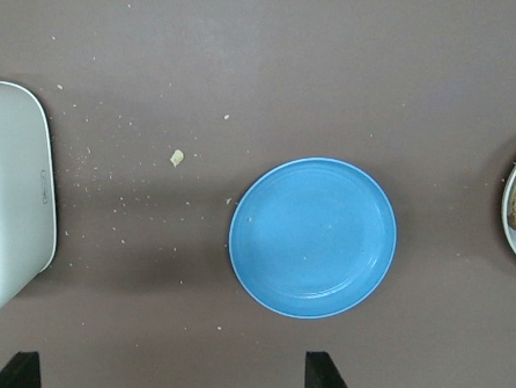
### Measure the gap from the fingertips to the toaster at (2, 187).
Roughly 12 inches

